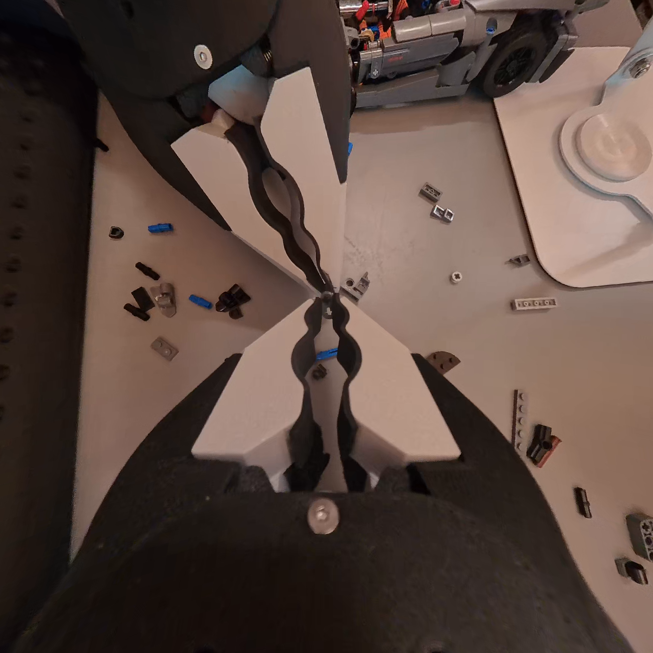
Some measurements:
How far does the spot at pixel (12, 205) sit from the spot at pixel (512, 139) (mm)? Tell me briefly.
Roughly 366 mm.

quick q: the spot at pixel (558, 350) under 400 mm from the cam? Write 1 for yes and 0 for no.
1

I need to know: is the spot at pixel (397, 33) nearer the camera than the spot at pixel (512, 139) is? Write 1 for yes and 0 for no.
1

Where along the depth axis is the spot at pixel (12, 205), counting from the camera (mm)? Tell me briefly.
Approximately 172 mm.

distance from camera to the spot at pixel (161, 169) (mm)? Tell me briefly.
Depth: 119 mm.

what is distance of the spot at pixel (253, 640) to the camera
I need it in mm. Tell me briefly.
The camera is 37 mm from the spot at pixel (253, 640).

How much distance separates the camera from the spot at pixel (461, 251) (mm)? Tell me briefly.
Its depth is about 210 mm.

